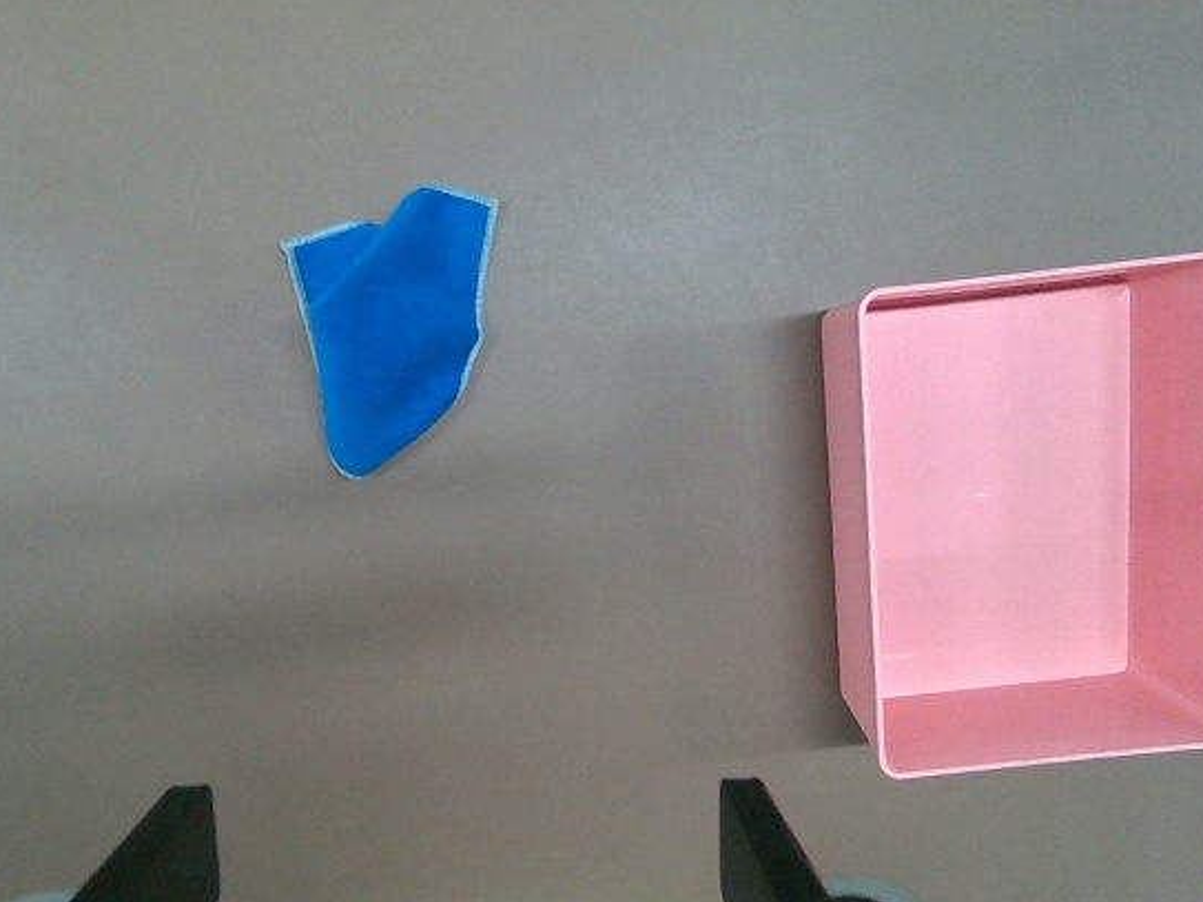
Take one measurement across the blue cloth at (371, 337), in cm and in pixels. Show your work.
Physical size ≈ 12.5 cm
Edges: (312, 351), (481, 312)
Size in the image = √((481 - 312)² + (351 - 312)²) = 173 px
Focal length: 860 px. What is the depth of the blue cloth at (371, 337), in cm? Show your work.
Depth = focal length × physical size / size in the image = 860 × 12.5 / 173 = 62.1 cm
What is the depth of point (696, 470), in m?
0.640
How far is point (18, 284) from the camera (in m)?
0.624
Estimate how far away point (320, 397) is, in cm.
63.5
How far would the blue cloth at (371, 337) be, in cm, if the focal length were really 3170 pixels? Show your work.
Depth = focal length × physical size / size in the image = 3170 × 12.5 / 173 = 229.0 cm
